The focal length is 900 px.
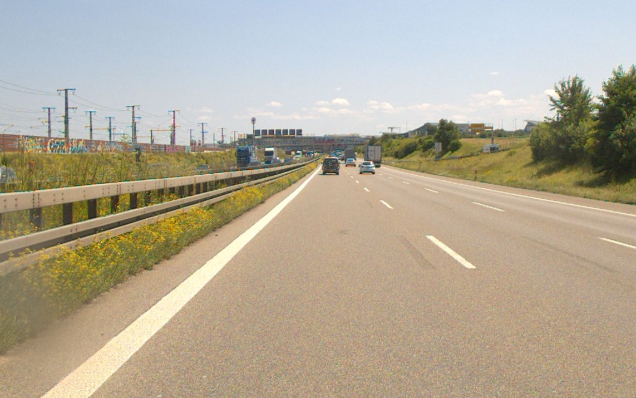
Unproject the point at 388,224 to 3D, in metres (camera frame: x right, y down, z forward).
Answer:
(1.75, 0.60, 22.21)

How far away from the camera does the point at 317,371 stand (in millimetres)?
6678

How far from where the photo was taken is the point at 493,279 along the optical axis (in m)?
11.8

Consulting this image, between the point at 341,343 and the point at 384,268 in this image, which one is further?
the point at 384,268

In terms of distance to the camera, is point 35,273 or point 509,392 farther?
point 35,273

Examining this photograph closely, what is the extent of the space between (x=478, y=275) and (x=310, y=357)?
5.71 meters

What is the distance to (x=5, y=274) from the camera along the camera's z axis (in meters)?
8.05

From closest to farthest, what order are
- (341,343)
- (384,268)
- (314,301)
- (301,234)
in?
(341,343), (314,301), (384,268), (301,234)

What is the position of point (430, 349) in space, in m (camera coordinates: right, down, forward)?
(0.93, 1.18, 7.43)

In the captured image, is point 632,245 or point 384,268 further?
point 632,245

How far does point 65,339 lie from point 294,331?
197cm

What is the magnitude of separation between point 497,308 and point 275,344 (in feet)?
9.51

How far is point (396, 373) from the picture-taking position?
6560 millimetres

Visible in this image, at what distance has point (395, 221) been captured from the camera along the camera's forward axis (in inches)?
917

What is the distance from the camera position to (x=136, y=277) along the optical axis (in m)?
11.9

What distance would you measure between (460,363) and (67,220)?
22.7 feet

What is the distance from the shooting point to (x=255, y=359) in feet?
23.2

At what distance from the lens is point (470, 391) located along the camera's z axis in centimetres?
614

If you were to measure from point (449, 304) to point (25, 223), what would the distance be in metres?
4.76

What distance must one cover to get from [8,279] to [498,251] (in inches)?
369

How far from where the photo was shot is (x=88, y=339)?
25.3 feet

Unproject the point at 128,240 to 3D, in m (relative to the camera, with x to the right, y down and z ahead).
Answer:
(-2.47, 0.51, 11.87)

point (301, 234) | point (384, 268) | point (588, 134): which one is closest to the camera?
point (384, 268)
